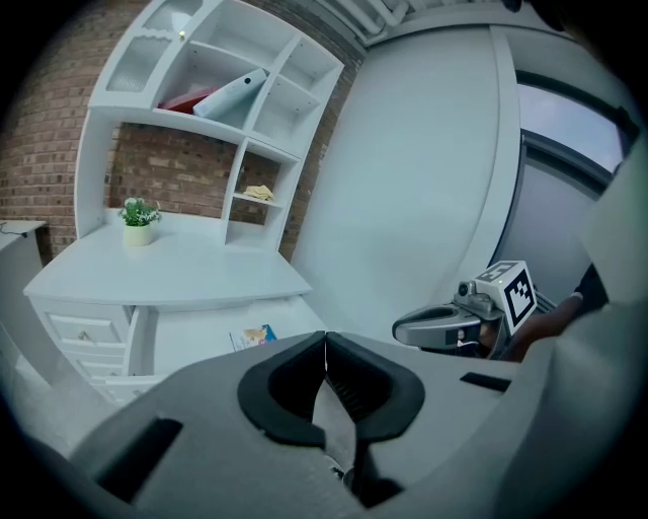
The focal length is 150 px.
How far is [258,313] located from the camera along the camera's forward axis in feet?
1.782

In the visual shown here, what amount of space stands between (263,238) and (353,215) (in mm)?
575

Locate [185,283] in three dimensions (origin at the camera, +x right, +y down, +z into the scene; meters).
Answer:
(-0.415, 0.080, 0.363)

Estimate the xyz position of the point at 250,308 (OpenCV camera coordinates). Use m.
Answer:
(-0.287, 0.204, 0.546)

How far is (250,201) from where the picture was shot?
91.5 centimetres

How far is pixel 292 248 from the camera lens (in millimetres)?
1291

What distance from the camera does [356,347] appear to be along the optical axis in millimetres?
81

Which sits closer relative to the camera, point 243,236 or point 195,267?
point 195,267

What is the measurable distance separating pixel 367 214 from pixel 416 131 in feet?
1.705

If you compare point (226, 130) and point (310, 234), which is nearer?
point (226, 130)

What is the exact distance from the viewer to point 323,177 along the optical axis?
1.079 meters

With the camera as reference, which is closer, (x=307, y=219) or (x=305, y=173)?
(x=305, y=173)

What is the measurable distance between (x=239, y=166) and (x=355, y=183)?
0.637m

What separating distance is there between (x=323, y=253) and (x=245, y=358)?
984 mm

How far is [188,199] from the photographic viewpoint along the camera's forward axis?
2.212 feet

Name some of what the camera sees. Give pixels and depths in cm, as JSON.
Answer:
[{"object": "packet", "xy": [253, 336], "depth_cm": 42.8}]

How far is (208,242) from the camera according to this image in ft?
2.073

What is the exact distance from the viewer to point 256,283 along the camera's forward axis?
20.17 inches
